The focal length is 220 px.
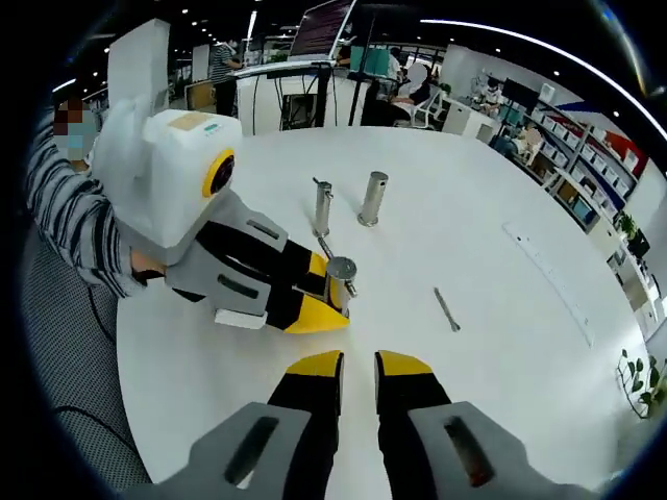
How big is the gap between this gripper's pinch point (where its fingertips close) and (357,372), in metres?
0.041

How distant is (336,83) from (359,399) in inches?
85.18

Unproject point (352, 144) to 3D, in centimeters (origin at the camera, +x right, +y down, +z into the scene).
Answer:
(1.1, -23.6, 43.1)

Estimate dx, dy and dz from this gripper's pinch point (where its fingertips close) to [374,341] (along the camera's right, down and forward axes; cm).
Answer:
(1.9, 1.0, 4.7)

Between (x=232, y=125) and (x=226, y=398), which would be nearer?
(x=232, y=125)

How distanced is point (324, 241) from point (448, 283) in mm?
144

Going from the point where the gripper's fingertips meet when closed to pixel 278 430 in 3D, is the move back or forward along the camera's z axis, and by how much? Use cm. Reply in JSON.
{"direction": "back", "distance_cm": 7.8}

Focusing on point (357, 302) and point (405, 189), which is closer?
point (357, 302)

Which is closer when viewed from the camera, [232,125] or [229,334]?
[232,125]

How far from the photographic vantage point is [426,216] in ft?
0.974

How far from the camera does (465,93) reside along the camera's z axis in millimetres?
3674

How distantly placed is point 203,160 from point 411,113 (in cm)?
245.6

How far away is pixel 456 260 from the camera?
0.811ft

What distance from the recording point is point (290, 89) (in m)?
1.450

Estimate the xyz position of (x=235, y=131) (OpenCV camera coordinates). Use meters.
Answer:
(-0.056, -0.062, 0.087)

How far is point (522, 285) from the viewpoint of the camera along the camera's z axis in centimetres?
23.7

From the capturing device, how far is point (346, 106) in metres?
1.710

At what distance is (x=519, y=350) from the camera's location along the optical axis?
173 millimetres

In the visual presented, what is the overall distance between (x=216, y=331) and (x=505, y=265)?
0.357 metres

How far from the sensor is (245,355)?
148mm

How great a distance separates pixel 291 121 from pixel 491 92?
3.704m

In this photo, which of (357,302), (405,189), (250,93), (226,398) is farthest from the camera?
(250,93)

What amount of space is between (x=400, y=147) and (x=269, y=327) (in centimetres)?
47.3

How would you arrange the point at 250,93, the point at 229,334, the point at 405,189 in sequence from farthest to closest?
the point at 250,93 > the point at 405,189 > the point at 229,334

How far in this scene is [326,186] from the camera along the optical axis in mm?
196

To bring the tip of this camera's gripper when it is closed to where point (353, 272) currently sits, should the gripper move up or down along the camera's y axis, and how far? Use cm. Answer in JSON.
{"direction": "up", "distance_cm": 5.1}

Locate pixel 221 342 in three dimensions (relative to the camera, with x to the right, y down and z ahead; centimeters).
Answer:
(-10.4, 7.2, 15.0)
